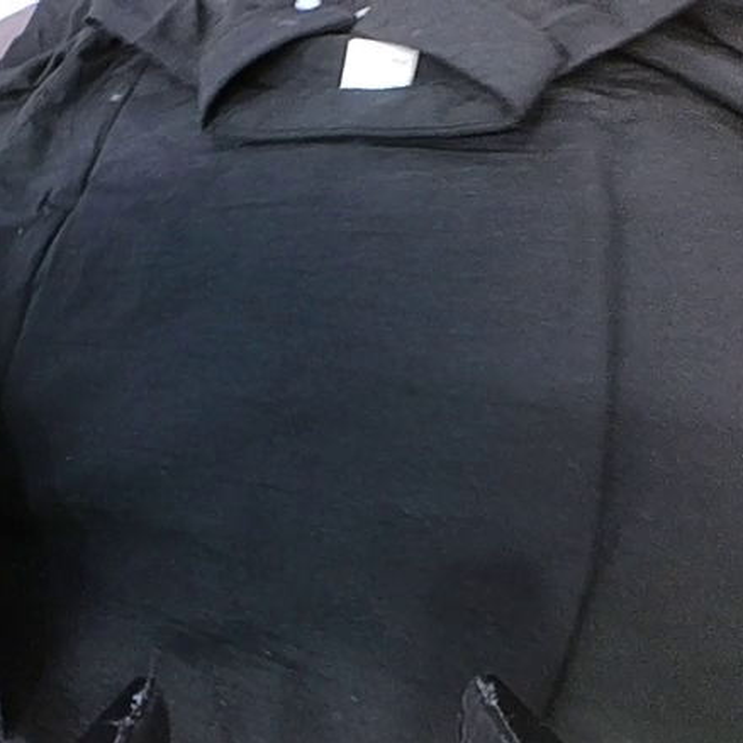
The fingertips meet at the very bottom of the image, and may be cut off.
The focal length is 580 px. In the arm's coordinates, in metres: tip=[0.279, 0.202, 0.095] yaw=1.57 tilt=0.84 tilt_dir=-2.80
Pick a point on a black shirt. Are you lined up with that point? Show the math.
Black shirt: pixel (355, 402)
Spot straight below the gripper: (408, 667)
Error right in the picture ≈ -0.013 m
Error up in the picture ≈ 0.088 m
Picture right, in the arm's axes = (cos(yaw), sin(yaw)) = (cos(1.57), sin(1.57)) = (0.001, 1.000)
Picture up, in the arm's axes = (-sin(yaw), cos(yaw)) = (-1.000, 0.001)
Move = error right * picture right + error up * picture up = -0.013 * (0.001, 1.000) + 0.088 * (-1.000, 0.001) = (-0.088, -0.013) m
New position = tip + move = (0.279, 0.202) + (-0.088, -0.013) = (0.191, 0.189) m
Distance to move = sqrt((-0.088)^2 + (-0.013)^2) = 0.089 m
Lined up (within 0.02 m)? 0.089 >= 0.02, so no
